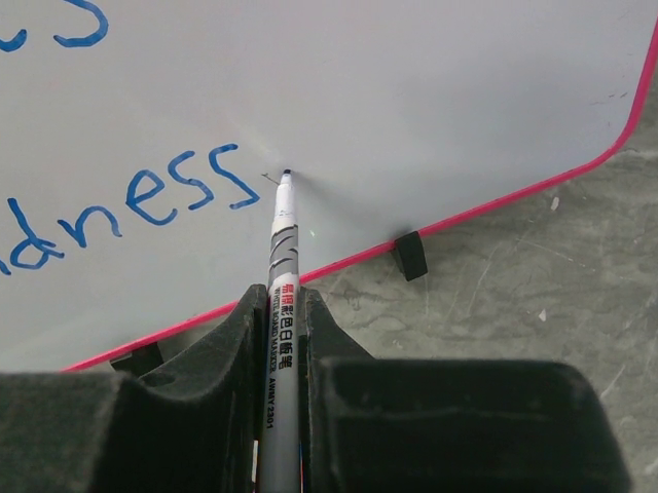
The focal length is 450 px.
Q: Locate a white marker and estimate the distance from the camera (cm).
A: (281, 278), 14.2 cm
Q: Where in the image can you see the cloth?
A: not visible
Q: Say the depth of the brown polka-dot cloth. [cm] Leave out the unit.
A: not visible
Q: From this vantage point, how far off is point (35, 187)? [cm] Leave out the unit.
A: 16.1
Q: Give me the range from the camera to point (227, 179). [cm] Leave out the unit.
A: 18.3
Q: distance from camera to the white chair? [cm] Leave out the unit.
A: not found
